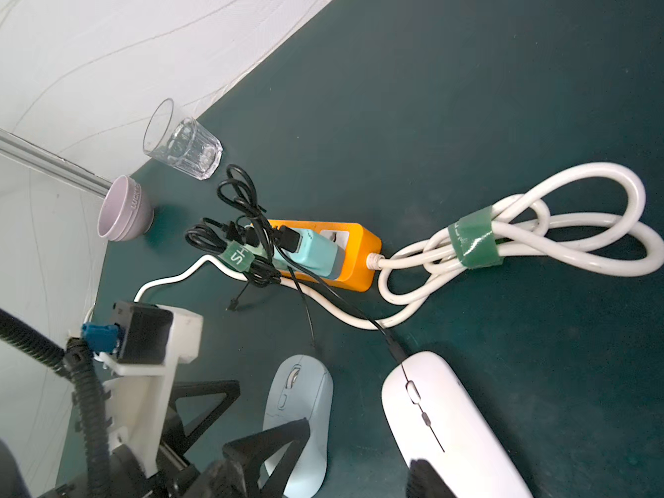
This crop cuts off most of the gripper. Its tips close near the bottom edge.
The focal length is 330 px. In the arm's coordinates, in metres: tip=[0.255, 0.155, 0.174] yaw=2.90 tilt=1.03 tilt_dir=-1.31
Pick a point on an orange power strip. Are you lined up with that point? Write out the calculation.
Orange power strip: pixel (359, 242)
Where the gripper would land if lowered vertically: (464, 460)
Error right in the picture ≈ -0.055 m
Error up in the picture ≈ 0.151 m
Picture right, in the arm's axes = (cos(yaw), sin(yaw)) = (cos(2.90), sin(2.90)) = (-0.971, 0.239)
Picture up, in the arm's axes = (-sin(yaw), cos(yaw)) = (-0.239, -0.971)
Move = error right × picture right + error up × picture up = -0.055 × (-0.971, 0.239) + 0.151 × (-0.239, -0.971) = (0.017, -0.160) m
New position = tip + move = (0.255, 0.155) + (0.017, -0.160) = (0.272, -0.005) m
Length of the move = √(0.017² + (-0.160)²) = 0.161 m
Lined up (within 0.02 m)? 0.161 ≥ 0.02, so no
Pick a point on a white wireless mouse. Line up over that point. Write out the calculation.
White wireless mouse: pixel (422, 391)
Where the gripper would land if lowered vertically: (464, 460)
Error right in the picture ≈ -0.022 m
Error up in the picture ≈ 0.039 m
Picture right, in the arm's axes = (cos(yaw), sin(yaw)) = (cos(2.90), sin(2.90)) = (-0.971, 0.239)
Picture up, in the arm's axes = (-sin(yaw), cos(yaw)) = (-0.239, -0.971)
Move = error right × picture right + error up × picture up = -0.022 × (-0.971, 0.239) + 0.039 × (-0.239, -0.971) = (0.012, -0.043) m
New position = tip + move = (0.255, 0.155) + (0.012, -0.043) = (0.267, 0.112) m
Length of the move = √(0.012² + (-0.043)²) = 0.045 m
Already lined up (within 0.02 m)? 0.045 ≥ 0.02, so no
